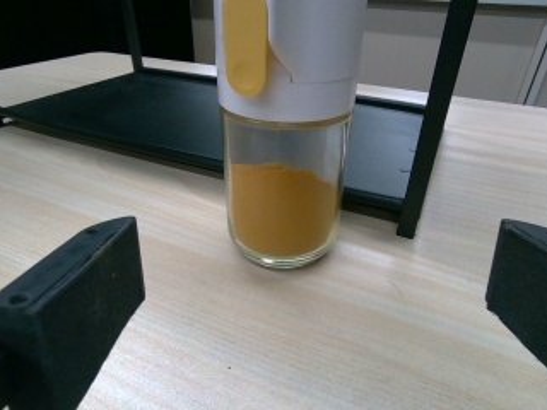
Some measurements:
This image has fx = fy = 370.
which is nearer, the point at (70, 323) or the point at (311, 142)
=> the point at (70, 323)
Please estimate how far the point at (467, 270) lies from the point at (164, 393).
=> approximately 18.2 cm
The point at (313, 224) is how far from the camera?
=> approximately 20.9 cm
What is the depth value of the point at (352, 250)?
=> approximately 24.0 cm
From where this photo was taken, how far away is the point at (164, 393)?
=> approximately 15.5 cm
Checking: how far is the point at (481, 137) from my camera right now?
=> approximately 41.5 cm
